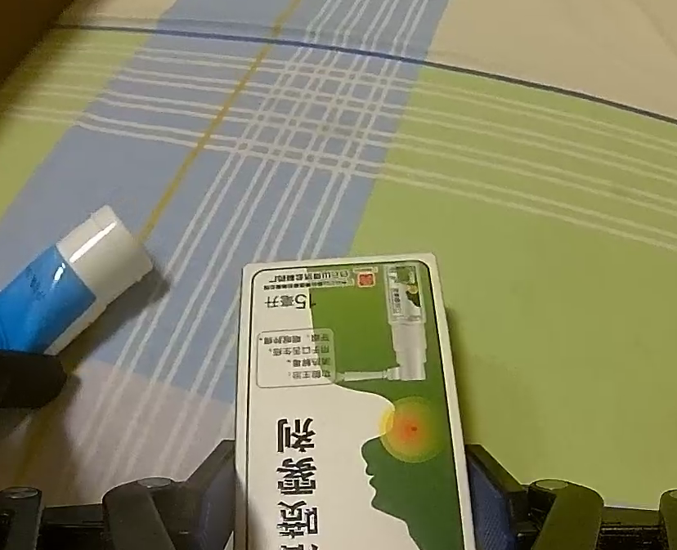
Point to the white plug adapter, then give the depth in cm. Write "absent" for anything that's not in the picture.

absent

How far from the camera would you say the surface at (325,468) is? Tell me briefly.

The camera is 12 centimeters from the surface at (325,468).

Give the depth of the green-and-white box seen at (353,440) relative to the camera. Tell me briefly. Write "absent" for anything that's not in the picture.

Around 13 centimeters.

